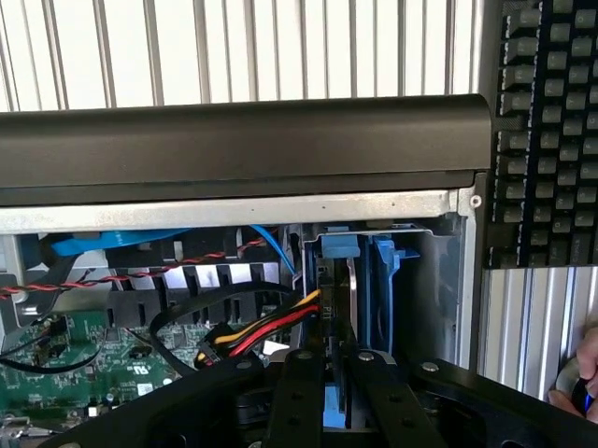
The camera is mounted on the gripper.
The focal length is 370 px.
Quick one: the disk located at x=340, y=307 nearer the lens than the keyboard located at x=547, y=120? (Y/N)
Y

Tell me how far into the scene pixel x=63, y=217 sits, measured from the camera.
~0.147 m

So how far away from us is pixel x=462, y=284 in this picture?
~0.160 m

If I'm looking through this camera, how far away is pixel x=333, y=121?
~0.143 m

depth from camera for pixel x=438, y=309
~0.196 m

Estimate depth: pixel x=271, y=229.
~0.213 m

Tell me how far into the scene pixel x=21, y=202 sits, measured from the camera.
~0.146 m

